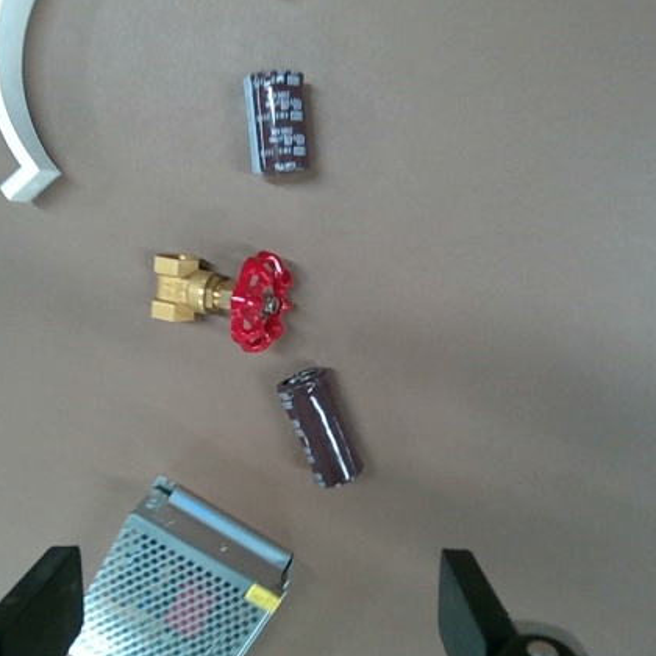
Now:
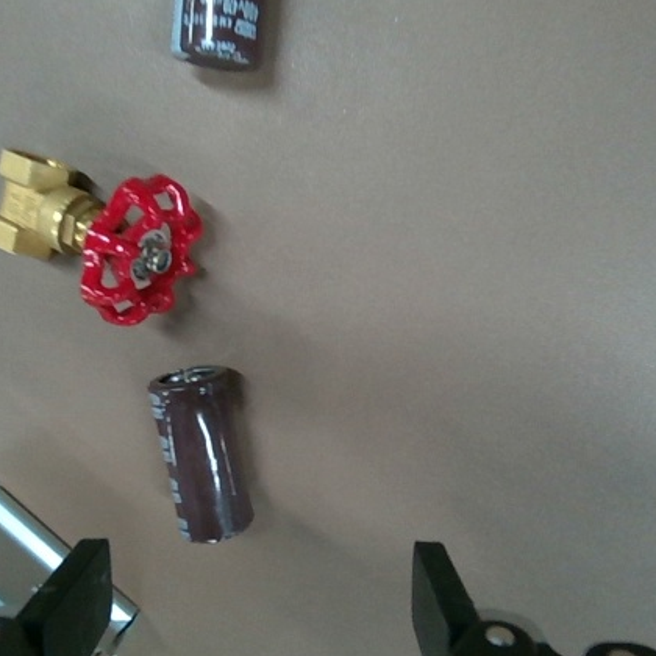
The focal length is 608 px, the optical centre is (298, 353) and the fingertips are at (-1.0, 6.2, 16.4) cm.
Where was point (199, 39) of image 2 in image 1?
[272, 165]
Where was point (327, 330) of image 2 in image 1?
[386, 327]
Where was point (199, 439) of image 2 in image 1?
[318, 418]
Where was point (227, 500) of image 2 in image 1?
[344, 456]
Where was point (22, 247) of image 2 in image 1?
[178, 316]
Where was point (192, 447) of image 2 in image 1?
[315, 423]
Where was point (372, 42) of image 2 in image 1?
[377, 135]
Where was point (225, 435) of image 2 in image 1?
[334, 412]
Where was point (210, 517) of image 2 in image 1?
[335, 469]
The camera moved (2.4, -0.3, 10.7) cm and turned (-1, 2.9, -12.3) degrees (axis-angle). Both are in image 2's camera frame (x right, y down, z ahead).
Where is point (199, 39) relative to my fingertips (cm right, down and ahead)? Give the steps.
Same point in image 1: (272, 165)
Lens distortion: small
Corrected for the turn = (272, 165) rotated by (1, -2.9, 12.3) degrees = (283, 149)
Shift in y = 149 - 39 = 110 px
Pixels from centre = 149 - 353 = -204 px
Depth = (focal length · move down - pixels from centre · move ahead) / shift = (608 · (-0.3) - (-204) · 10.7) / 110 = (-182.4 - (-2182.8)) / 110 = 2000.4 / 110 = 18.2 cm
Right of the camera = (x - centre x) · depth / focal length = (199 - 298) · 18.2 / 608 = -3.0 cm
Down from the camera = (y - centre y) · depth / focal length = (39 - 353) · 18.2 / 608 = -9.4 cm
From the fingertips = (right, down, depth) - fingertips = (-3.0, -9.4, 18.2) - (-1.0, 6.2, 16.4) = (-2.0, -15.6, 1.8) cm
Between the fingers? no
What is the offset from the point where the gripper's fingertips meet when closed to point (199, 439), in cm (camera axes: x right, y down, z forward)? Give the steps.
Same point in image 1: (318, 418)
Lens distortion: small
Corrected for the turn = (318, 418) rotated by (1, -2.9, 12.3) degrees = (274, 407)
Shift in x = 274 - 199 = 75 px
Pixels from centre = 274 - 298 = -24 px
Depth = (focal length · move right - pixels from centre · move ahead) / shift = (608 · 2.4 - (-24) · 10.7) / 75 = (1459.2 - (-256.8)) / 75 = 1716 / 75 = 22.9 cm
Right of the camera = (x - centre x) · depth / focal length = (199 - 298) · 22.9 / 608 = -3.7 cm
Down from the camera = (y - centre y) · depth / focal length = (439 - 353) · 22.9 / 608 = 3.2 cm
From the fingertips = (right, down, depth) - fingertips = (-3.7, 3.2, 22.9) - (-1.0, 6.2, 16.4) = (-2.7, -3.0, 6.5) cm
Between the fingers? no
